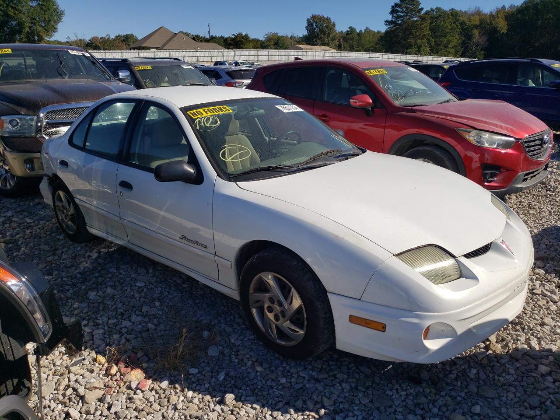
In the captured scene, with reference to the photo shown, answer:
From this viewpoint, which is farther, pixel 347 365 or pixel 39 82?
pixel 39 82

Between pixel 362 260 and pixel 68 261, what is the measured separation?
3118mm

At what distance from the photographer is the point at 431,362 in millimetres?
2346

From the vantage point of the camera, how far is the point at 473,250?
8.38ft

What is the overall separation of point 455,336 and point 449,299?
0.79ft

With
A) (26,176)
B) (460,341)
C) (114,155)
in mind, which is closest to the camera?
(460,341)

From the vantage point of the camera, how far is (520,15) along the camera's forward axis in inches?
2003

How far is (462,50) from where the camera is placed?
72.0 metres

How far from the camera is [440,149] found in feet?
16.9

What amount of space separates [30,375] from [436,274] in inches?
79.0

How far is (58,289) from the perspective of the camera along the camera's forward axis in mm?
3783

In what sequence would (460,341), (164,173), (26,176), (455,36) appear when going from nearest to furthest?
(460,341), (164,173), (26,176), (455,36)

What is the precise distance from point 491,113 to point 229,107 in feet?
11.3

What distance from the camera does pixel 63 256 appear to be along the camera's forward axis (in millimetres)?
4355

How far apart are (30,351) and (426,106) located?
485 cm

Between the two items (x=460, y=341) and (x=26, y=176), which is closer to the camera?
(x=460, y=341)

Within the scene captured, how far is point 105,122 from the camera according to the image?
4082 mm

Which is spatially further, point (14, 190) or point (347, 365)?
point (14, 190)

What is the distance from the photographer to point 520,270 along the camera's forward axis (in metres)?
2.67

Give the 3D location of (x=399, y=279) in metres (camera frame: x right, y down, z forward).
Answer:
(0.60, 0.35, 2.25)

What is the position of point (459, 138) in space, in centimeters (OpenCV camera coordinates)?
(199, -79, 495)

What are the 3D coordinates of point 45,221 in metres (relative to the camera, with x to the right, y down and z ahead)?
(-2.77, 0.13, 5.28)

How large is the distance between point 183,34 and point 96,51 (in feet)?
146
